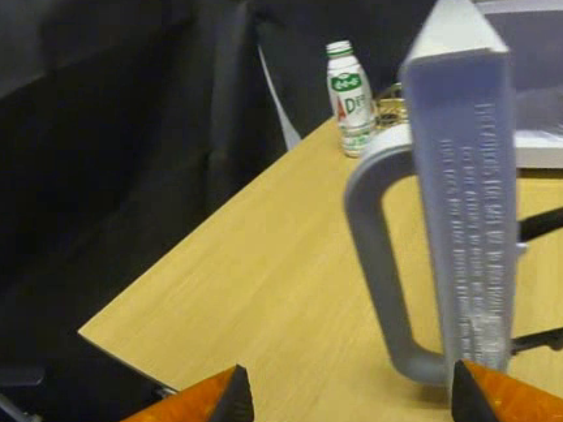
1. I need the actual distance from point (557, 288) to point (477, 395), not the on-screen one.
Estimated: 26.2 cm.
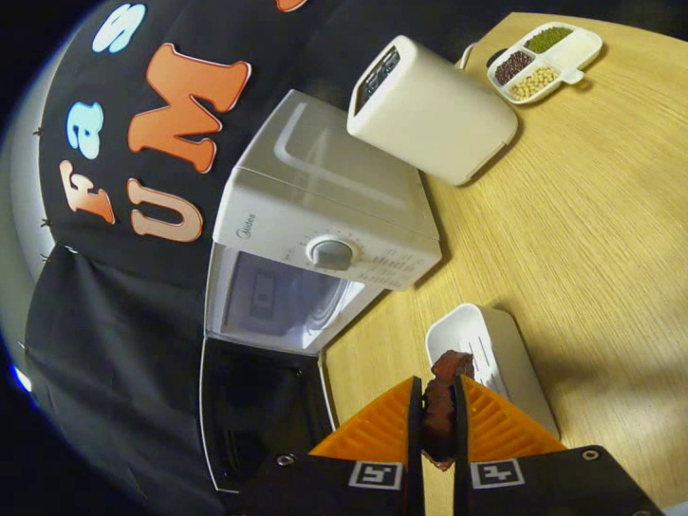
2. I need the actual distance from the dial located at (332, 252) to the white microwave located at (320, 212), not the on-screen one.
Estimated: 4.8 cm.
